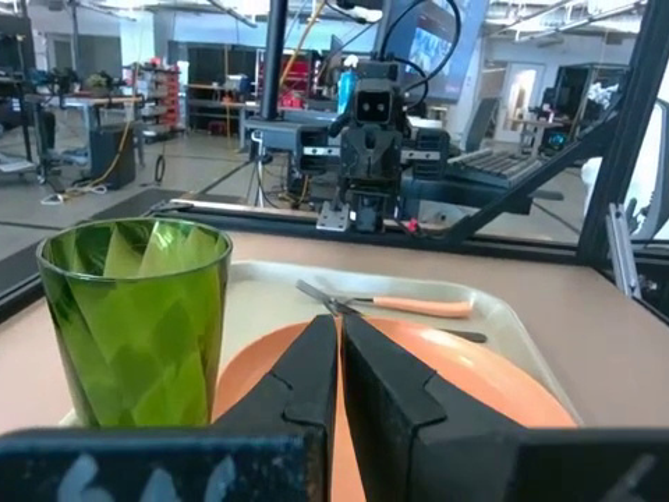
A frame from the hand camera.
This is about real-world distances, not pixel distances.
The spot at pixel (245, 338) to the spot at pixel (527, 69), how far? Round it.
about 5.58 metres
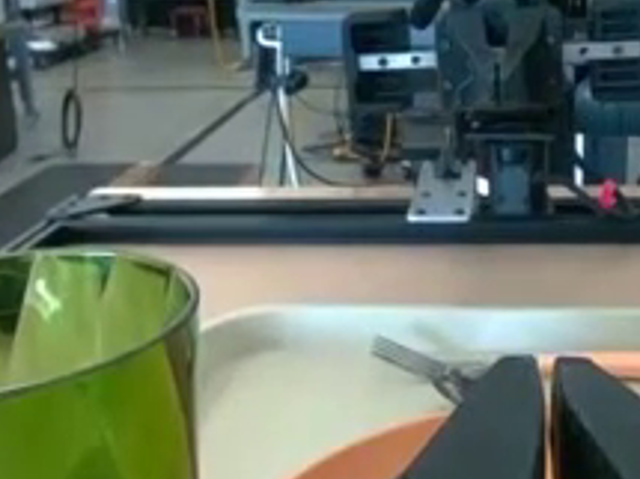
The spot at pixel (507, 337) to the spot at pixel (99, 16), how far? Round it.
about 5.75 metres
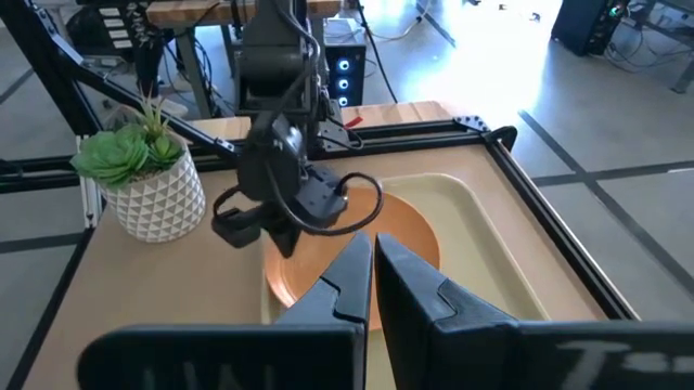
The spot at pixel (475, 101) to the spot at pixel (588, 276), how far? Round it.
about 2.46 metres
